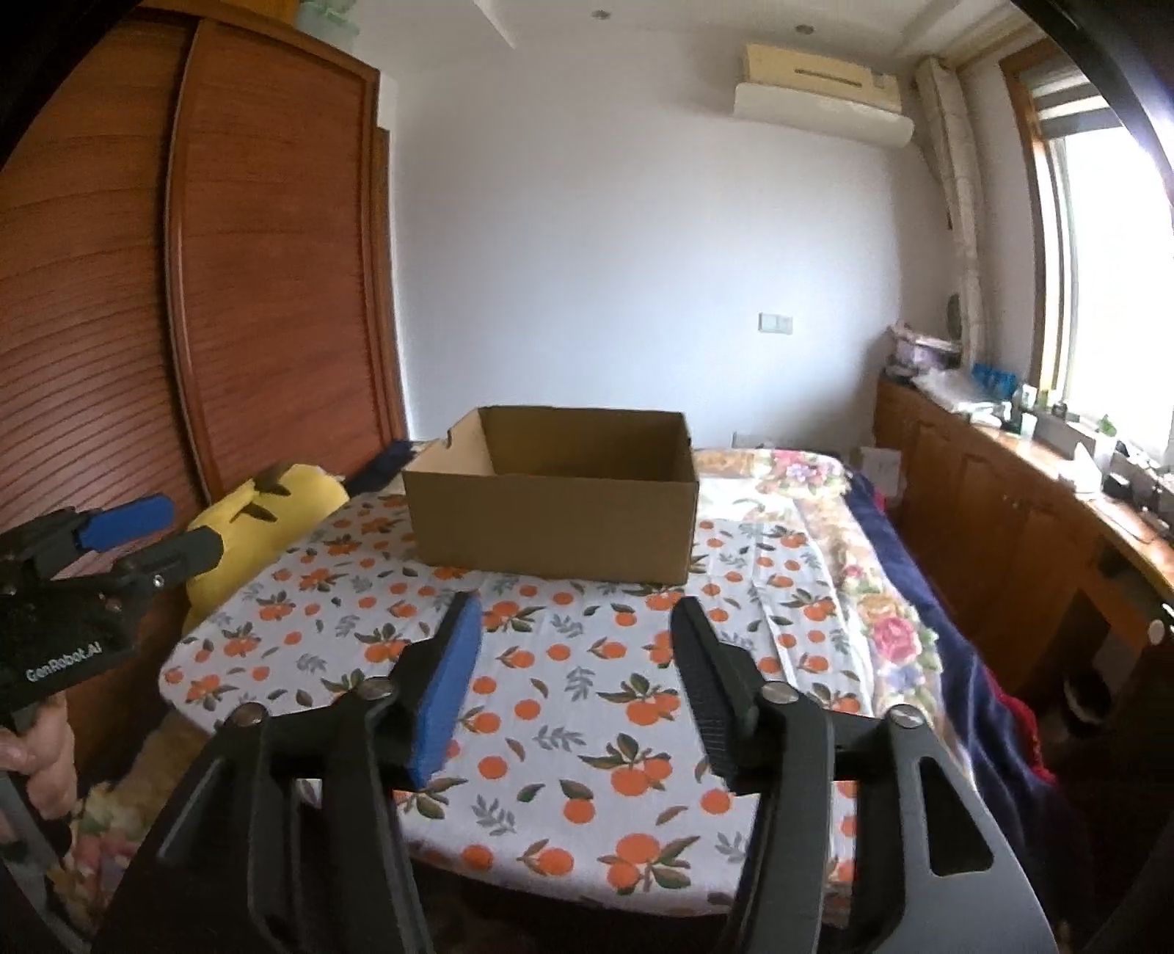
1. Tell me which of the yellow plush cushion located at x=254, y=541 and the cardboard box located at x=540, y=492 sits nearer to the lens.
The cardboard box.
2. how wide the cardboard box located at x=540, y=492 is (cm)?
29.4 centimeters.
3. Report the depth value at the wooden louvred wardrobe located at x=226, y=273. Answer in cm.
65.9 centimeters.
